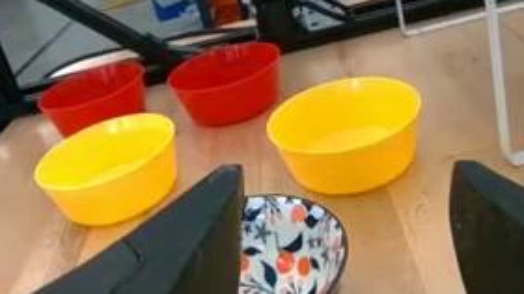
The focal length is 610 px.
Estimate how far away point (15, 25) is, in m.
3.960
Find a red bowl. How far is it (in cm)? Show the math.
Pixel: (226, 95)
Edge pixels: (180, 97), (279, 72)
Size in pixels = √((279 − 180)² + (97 − 72)²) = 102 px
True size ≈ 10.1 cm
Distance = focal length × true size / size in pixels = 610 × 10.1 / 102 = 60.4 cm
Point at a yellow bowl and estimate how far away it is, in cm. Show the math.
Pixel: (345, 125)
Edge pixels: (269, 135), (416, 135)
Size in pixels = 416 − 269 = 147 px
True size ≈ 11.3 cm
Distance = focal length × true size / size in pixels = 610 × 11.3 / 147 = 46.9 cm
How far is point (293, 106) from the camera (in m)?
0.510
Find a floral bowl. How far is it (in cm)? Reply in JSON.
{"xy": [295, 237], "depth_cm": 34.2}
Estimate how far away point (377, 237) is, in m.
0.390
